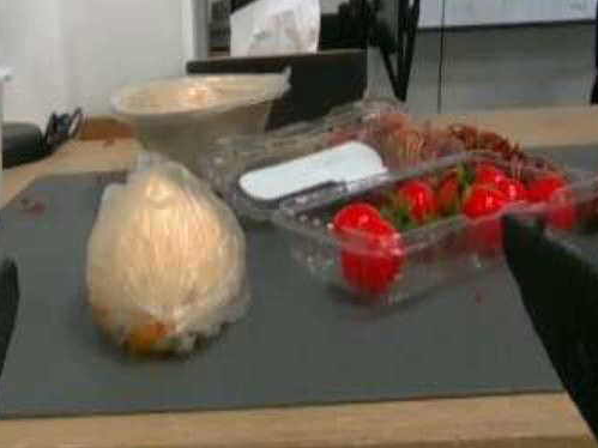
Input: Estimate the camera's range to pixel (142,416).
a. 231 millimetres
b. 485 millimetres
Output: a.
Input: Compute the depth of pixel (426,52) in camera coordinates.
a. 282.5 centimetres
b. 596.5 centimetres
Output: a.
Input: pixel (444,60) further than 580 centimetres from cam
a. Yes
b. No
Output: b.
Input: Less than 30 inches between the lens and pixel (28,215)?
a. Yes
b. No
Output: a.
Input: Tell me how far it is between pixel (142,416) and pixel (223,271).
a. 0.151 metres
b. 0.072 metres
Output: b.
